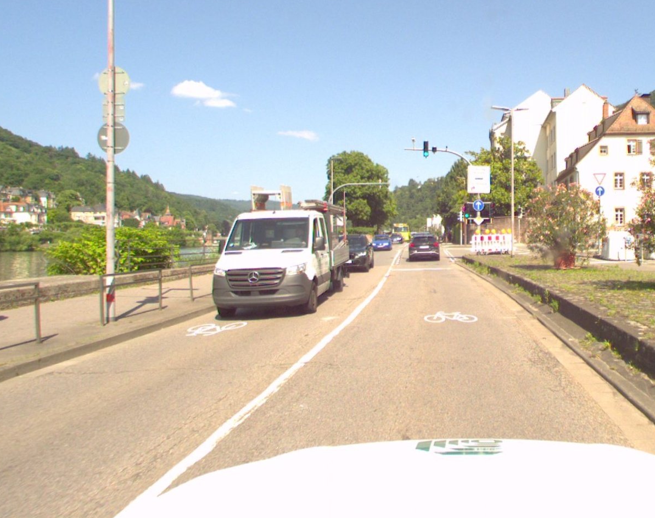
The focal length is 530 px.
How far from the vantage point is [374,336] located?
27.2 ft

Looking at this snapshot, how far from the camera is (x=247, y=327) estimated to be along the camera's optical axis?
10129 millimetres

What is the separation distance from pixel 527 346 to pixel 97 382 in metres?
5.16

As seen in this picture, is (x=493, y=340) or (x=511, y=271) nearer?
(x=493, y=340)

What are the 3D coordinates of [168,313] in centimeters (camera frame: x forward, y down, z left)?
(1177, 106, 300)

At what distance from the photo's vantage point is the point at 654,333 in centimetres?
508

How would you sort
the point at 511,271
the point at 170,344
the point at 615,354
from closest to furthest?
the point at 615,354
the point at 170,344
the point at 511,271

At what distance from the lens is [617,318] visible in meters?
6.16

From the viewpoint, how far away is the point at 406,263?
90.6 feet

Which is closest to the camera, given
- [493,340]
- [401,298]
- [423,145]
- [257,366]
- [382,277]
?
[257,366]

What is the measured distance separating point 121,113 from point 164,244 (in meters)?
12.0

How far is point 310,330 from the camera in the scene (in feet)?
30.2

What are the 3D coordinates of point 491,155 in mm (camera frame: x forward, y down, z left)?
(48754, -9795, -15777)

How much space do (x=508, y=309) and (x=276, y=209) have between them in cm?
760

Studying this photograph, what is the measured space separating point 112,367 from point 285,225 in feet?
22.6

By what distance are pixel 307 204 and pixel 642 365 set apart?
31.8ft

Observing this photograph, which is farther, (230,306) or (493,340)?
(230,306)

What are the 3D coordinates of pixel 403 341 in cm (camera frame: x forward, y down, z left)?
(771, 118, -113)

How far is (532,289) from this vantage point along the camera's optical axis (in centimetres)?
1151

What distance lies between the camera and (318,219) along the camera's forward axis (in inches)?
519

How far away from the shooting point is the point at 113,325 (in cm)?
1049

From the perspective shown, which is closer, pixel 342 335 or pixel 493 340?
pixel 493 340

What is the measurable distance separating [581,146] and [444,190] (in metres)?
23.2
